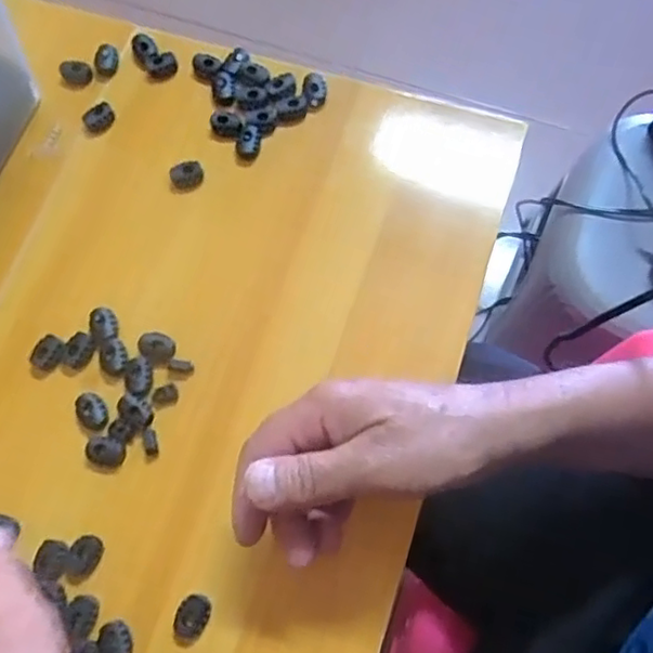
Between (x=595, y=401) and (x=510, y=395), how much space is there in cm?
4.0

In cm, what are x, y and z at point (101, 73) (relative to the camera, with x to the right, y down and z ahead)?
(-16.0, -18.3, 49.9)

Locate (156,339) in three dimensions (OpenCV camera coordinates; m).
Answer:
(-0.104, 0.007, 0.435)

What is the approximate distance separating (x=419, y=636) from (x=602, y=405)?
319mm

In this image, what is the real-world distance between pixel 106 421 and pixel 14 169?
0.194 meters

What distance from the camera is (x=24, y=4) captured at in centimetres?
50.4

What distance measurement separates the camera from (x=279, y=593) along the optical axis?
0.391 m

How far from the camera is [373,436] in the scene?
1.010 ft

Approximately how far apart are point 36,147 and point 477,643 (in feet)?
1.556

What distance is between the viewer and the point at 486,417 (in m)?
0.311

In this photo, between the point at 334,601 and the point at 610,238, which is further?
the point at 610,238

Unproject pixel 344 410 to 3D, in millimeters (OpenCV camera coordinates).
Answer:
(9, 39, 321)

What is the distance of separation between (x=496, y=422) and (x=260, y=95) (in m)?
0.292

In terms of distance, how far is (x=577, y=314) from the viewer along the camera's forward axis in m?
0.652

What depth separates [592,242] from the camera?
65.8 cm

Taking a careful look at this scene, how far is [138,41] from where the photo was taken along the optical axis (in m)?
0.500

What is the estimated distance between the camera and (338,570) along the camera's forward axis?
0.392 m

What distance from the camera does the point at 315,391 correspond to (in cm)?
33.5

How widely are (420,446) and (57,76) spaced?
38.2cm
